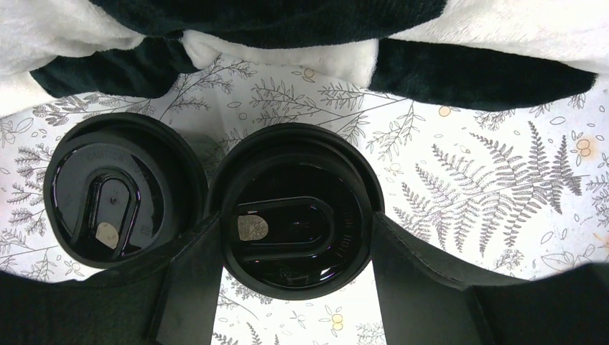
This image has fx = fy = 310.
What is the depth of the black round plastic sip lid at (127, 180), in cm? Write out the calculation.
Real size ~ 8.1 cm
Endpoints: (49, 216), (192, 151)
Apparent size = sqrt((192 - 49)**2 + (216 - 151)**2) = 157 px
Depth = focal length * real size / apparent size = 310 * 8.1 / 157 = 16.0 cm
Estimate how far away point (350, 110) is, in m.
0.240
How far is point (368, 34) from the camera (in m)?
0.151
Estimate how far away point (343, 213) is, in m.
0.143
